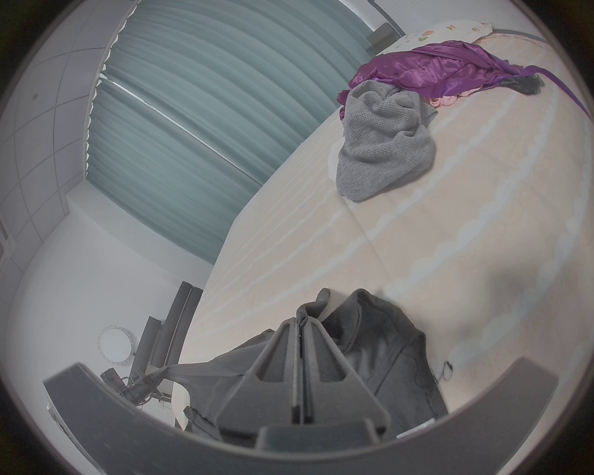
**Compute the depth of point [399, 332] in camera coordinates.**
Somewhere near 4 inches.

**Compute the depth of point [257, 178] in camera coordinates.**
Somewhere near 58 inches.

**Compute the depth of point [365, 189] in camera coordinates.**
Somewhere near 8 inches.

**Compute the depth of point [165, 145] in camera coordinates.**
Somewhere near 46 inches.

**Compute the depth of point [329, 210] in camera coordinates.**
Somewhere near 12 inches.

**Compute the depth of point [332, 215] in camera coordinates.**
Somewhere near 11 inches.

